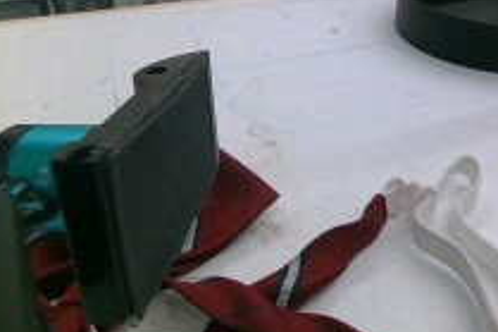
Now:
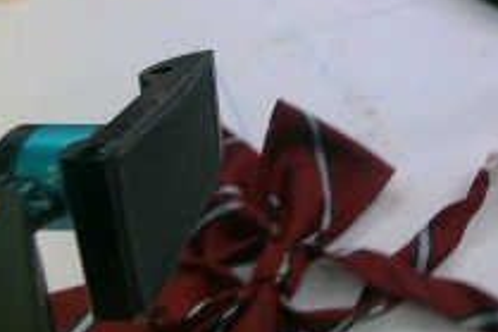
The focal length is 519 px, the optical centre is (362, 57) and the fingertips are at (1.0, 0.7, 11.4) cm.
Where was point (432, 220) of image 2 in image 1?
[307, 247]
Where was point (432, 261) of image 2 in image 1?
[298, 293]
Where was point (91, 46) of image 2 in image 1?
out of view
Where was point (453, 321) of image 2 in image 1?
out of view
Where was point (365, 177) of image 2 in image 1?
[240, 202]
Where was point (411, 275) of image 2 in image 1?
[266, 308]
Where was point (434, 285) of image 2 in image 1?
[293, 320]
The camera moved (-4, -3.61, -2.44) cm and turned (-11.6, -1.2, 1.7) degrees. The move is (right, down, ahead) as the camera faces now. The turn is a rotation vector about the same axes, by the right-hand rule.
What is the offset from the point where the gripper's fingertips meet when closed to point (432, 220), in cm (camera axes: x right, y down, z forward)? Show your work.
Same point in image 1: (307, 247)
Lens distortion: small
With the camera's turn undone = (307, 247) rotated by (11.6, 1.2, -1.7) degrees = (324, 136)
Parallax in x = 324 - 432 = -108 px
Pixels from centre = 324 - 362 = -38 px
Depth = (focal length × move right - pixels from centre × move ahead) / parallax = (519 × (-4) - (-38) × (-2.44)) / (-108) = (-2076 - 92.72) / (-108) = -2168.72 / (-108) = 20.1 cm
Right of the camera = (x - centre x) × depth / focal length = (432 - 362) × 20.1 / 519 = 2.7 cm
Down from the camera = (y - centre y) × depth / focal length = (220 - 57) × 20.1 / 519 = 6.3 cm
Offset = (right, down, depth) - fingertips = (2.7, 6.3, 20.1) - (1.0, 0.7, 11.4) = (1.7, 5.6, 8.7) cm
Between the fingers? no
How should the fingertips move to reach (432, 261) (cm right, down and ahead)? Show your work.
Same point in image 1: (298, 293)
Lens distortion: small
With the camera's turn undone = (298, 293) rotated by (11.6, 1.2, -1.7) degrees = (318, 177)
Parallax in x = 318 - 432 = -114 px
Pixels from centre = 318 - 362 = -44 px
Depth = (focal length × move right - pixels from centre × move ahead) / parallax = (519 × (-4) - (-44) × (-2.44)) / (-114) = (-2076 - 107.36) / (-114) = -2183.36 / (-114) = 19.2 cm
Right of the camera = (x - centre x) × depth / focal length = (432 - 362) × 19.2 / 519 = 2.6 cm
Down from the camera = (y - centre y) × depth / focal length = (261 - 57) × 19.2 / 519 = 7.5 cm
Offset = (right, down, depth) - fingertips = (2.6, 7.5, 19.2) - (1.0, 0.7, 11.4) = (1.6, 6.8, 7.8) cm
Between the fingers? no
